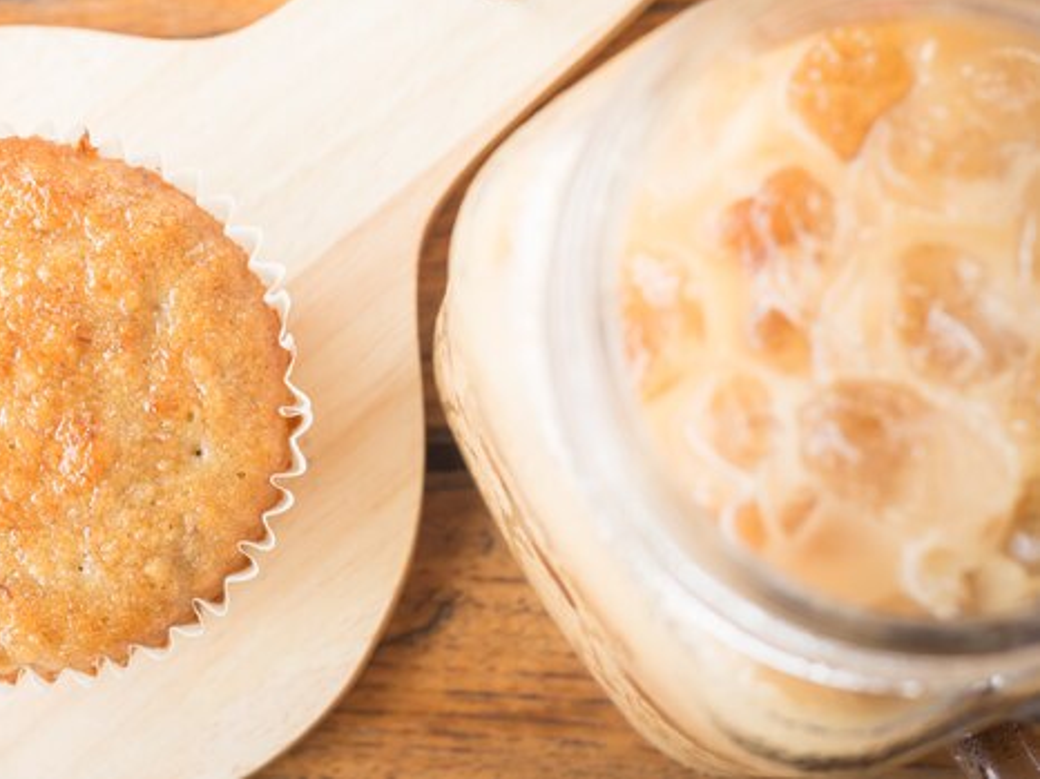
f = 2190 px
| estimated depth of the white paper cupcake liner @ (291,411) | 27 cm |
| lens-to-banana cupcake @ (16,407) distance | 26 cm |
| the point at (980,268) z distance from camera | 22 cm |
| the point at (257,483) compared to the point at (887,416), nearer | the point at (887,416) |
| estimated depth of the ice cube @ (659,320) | 22 cm |
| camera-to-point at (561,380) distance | 23 cm |
